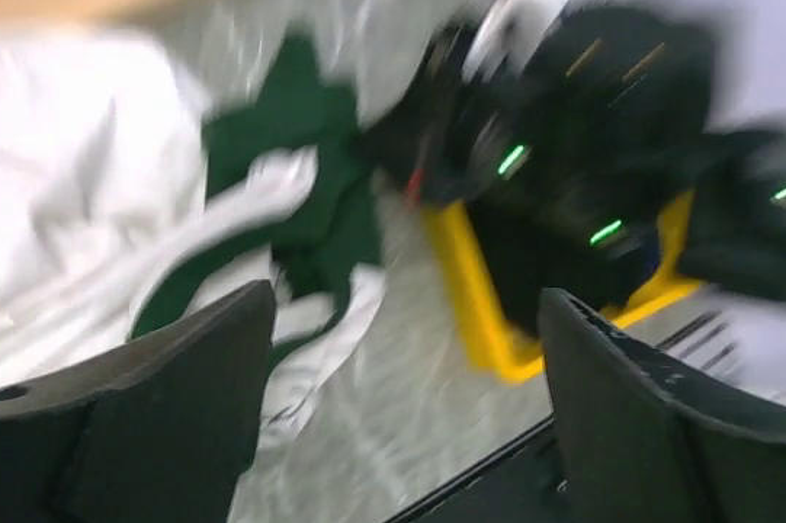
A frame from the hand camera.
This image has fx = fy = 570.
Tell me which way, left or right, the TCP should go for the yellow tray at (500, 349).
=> Right, I think.
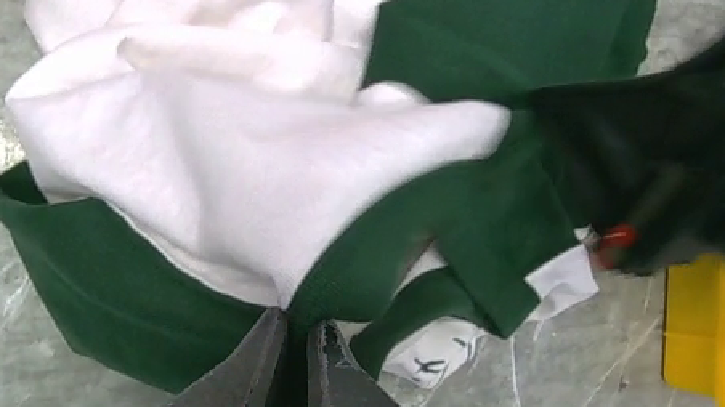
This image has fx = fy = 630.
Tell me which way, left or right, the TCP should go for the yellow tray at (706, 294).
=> Right, I think.
